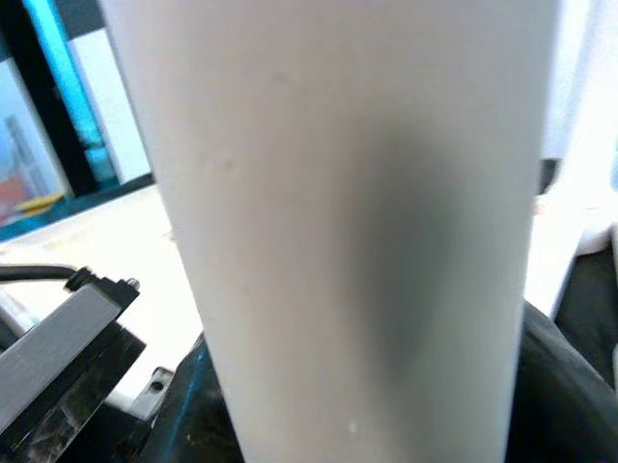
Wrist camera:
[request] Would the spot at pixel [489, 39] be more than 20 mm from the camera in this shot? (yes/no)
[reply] yes
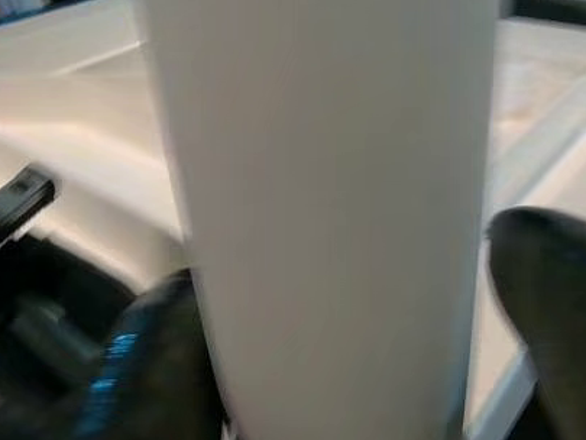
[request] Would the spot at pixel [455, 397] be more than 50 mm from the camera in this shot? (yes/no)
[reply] yes
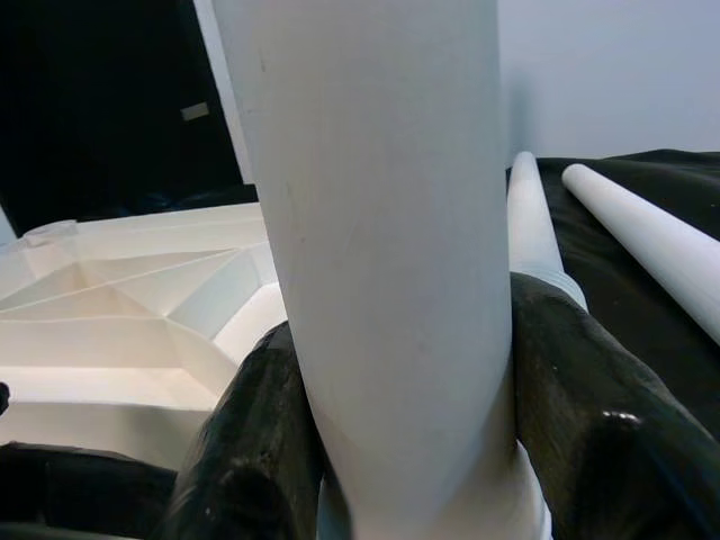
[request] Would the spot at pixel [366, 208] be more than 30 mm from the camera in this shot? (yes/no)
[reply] yes
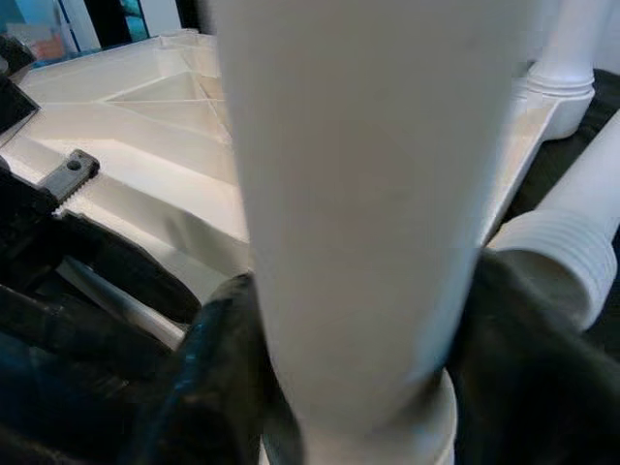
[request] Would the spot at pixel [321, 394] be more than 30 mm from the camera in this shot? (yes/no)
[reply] yes
